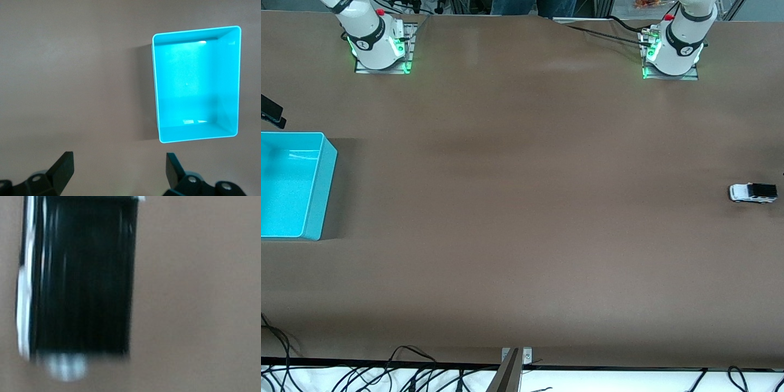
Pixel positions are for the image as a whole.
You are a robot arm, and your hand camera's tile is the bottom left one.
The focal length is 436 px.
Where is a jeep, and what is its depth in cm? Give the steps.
Position in the image: (78, 237)
Edge pixels: (23, 232), (136, 235)
Size in the image = sqrt((136 - 23)^2 + (235 - 232)^2) = 113 px
Physical size: about 3.8 cm
Distance = focal length * physical size / size in the image = 436 * 3.8 / 113 = 14.7 cm
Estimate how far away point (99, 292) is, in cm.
14.5
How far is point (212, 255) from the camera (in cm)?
23.3
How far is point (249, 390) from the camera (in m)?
0.241
